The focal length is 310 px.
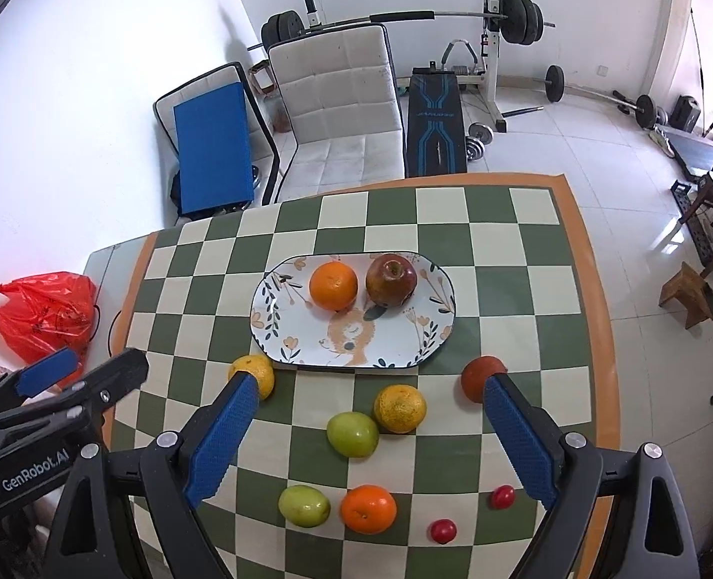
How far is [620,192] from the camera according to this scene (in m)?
1.181

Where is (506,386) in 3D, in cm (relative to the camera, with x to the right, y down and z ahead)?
(5.2, 3.4, 9.5)

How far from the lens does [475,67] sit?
1.536m

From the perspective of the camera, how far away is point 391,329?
39.2 centimetres

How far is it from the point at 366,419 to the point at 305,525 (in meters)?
0.154

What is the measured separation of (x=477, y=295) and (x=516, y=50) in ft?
7.136

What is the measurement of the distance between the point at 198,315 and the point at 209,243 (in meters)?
0.147

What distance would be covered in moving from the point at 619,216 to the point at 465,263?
144.0 centimetres

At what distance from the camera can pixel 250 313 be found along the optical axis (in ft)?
1.383

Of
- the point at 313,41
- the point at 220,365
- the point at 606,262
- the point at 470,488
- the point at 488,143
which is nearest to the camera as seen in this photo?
the point at 470,488

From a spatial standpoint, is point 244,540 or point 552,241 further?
point 552,241

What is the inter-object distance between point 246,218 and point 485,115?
1765mm

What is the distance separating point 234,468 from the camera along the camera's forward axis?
35.9cm

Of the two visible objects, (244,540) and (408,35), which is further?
(408,35)

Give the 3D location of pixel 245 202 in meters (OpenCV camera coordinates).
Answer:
(-0.382, -0.298, 0.979)

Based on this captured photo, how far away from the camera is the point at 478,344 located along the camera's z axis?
367 mm

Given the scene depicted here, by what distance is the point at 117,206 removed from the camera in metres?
0.783

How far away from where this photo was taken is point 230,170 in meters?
0.937

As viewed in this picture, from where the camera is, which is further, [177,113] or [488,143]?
[488,143]

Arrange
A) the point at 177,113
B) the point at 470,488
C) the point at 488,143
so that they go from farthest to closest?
the point at 488,143, the point at 177,113, the point at 470,488

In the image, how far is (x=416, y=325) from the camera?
15.22 inches

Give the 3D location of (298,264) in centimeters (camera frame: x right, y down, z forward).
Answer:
(-8.5, -3.7, 44.9)

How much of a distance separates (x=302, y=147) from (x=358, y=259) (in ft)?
2.784
